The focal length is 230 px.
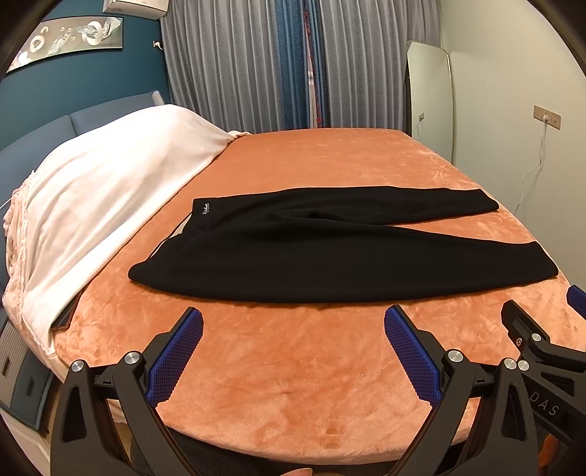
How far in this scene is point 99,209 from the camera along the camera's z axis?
50.7 centimetres

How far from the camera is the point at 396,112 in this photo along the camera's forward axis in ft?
5.61

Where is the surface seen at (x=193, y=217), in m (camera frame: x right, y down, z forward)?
(-0.264, -0.076, 0.567)

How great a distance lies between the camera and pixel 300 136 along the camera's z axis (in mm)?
1317

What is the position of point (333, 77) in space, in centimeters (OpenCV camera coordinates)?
(36.5, -151.6, 161.3)

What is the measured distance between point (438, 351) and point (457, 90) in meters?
2.50

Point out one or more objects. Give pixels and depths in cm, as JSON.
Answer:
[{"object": "white blanket", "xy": [110, 183], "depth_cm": 54.5}, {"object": "black pants", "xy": [344, 249], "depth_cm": 39.2}, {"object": "orange plush bed", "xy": [286, 374], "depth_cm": 23.4}]

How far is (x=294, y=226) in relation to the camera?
1.410 ft

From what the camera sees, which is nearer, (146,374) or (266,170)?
(146,374)

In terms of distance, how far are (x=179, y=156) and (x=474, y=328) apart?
3.543ft

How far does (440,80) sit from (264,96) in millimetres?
1857

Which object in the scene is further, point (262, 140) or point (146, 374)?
point (262, 140)

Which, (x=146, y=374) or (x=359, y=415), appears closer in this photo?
(x=146, y=374)

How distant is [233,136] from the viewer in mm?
1460

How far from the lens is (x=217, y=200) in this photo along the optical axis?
2.010 feet

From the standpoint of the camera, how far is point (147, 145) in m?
0.70

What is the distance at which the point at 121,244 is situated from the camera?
0.50 metres

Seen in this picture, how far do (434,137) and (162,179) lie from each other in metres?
2.65
